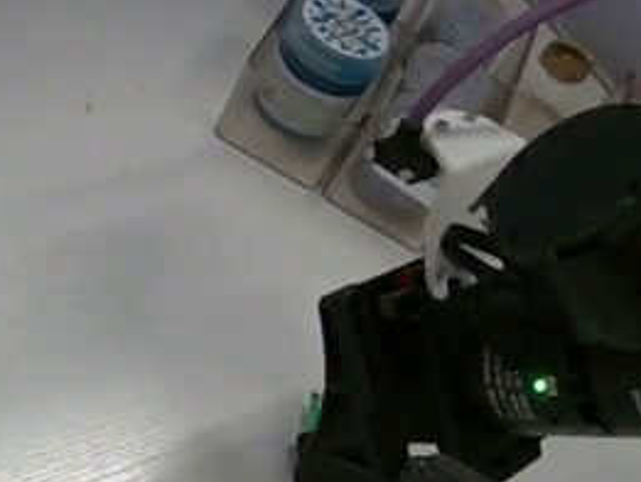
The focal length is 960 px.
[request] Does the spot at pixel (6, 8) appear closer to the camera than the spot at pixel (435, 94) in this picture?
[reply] Nope.
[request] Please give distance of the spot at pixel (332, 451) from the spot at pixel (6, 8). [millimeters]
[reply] 365 mm.
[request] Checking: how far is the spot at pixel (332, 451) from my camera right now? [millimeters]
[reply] 436 mm.
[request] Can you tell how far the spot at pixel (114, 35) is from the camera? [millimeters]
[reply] 641 mm.
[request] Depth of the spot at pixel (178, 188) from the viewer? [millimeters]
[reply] 580 mm.
